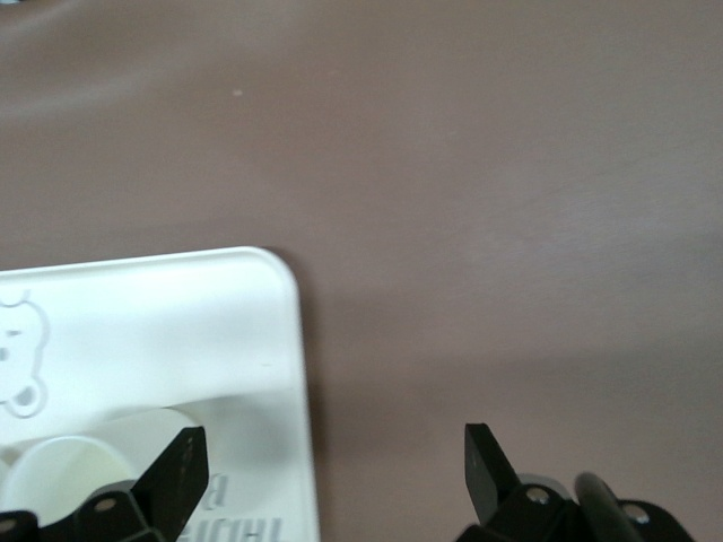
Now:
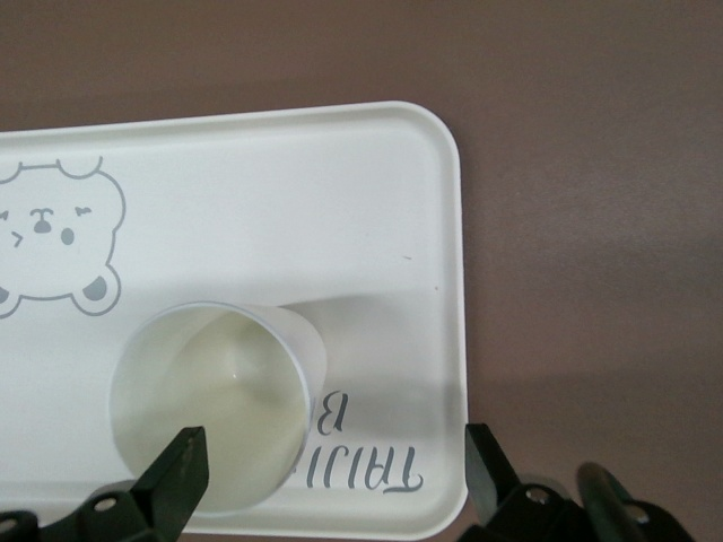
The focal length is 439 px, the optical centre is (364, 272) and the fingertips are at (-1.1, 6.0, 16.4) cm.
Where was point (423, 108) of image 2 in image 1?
[264, 252]
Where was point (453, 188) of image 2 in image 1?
[293, 311]
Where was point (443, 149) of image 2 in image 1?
[285, 280]
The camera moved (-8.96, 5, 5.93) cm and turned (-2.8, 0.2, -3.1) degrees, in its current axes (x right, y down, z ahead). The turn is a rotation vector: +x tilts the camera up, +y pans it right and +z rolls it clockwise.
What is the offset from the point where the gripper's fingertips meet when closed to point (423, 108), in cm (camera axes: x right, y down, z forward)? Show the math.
In image 1: (264, 252)
Lens distortion: small
With the camera's turn undone = (264, 252) rotated by (2.8, -0.2, 3.1) degrees = (264, 225)
Shift in x = 264 - 423 = -159 px
Pixels from centre = 264 - 364 = -100 px
Depth = (focal length × move right - pixels from centre × move ahead) / shift = (439 × (-8.96) - (-100) × 5.93) / (-159) = (-3933.44 - (-593)) / (-159) = -3340.44 / (-159) = 21.0 cm
Right of the camera = (x - centre x) × depth / focal length = (423 - 364) × 21.0 / 439 = 2.8 cm
Down from the camera = (y - centre y) × depth / focal length = (108 - 272) × 21.0 / 439 = -7.8 cm
Offset = (right, down, depth) - fingertips = (2.8, -7.8, 21.0) - (-1.1, 6.0, 16.4) = (3.9, -13.8, 4.6) cm
Between the fingers? no
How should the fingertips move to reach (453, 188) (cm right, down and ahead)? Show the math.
In image 1: (293, 311)
Lens distortion: small
With the camera's turn undone = (293, 311) rotated by (2.8, -0.2, 3.1) degrees = (290, 286)
Shift in x = 290 - 453 = -163 px
Pixels from centre = 290 - 364 = -74 px
Depth = (focal length × move right - pixels from centre × move ahead) / shift = (439 × (-8.96) - (-74) × 5.93) / (-163) = (-3933.44 - (-438.82)) / (-163) = -3494.62 / (-163) = 21.4 cm
Right of the camera = (x - centre x) × depth / focal length = (453 - 364) × 21.4 / 439 = 4.3 cm
Down from the camera = (y - centre y) × depth / focal length = (188 - 272) × 21.4 / 439 = -4.1 cm
Offset = (right, down, depth) - fingertips = (4.3, -4.1, 21.4) - (-1.1, 6.0, 16.4) = (5.4, -10.1, 5.0) cm
Between the fingers? no
